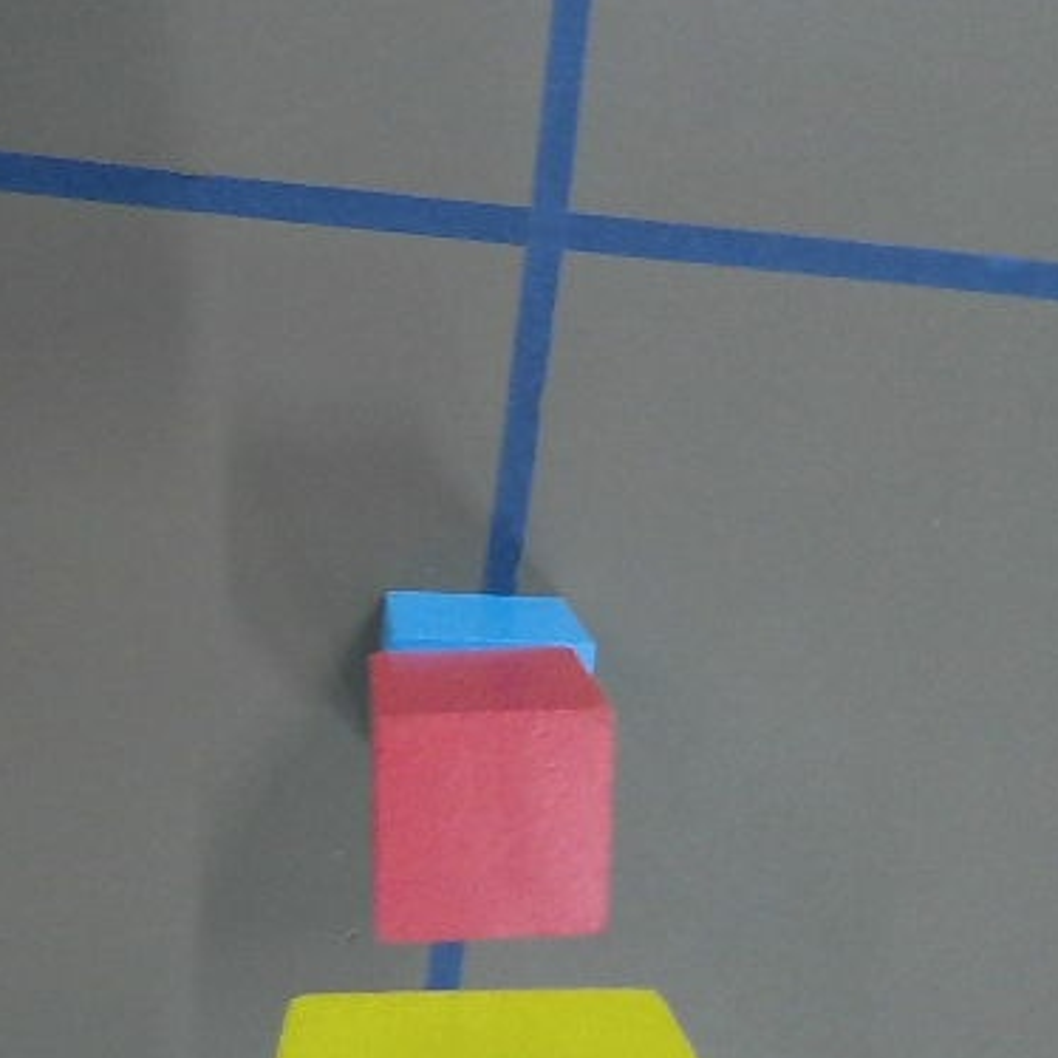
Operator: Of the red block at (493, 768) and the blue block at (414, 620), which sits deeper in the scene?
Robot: The blue block.
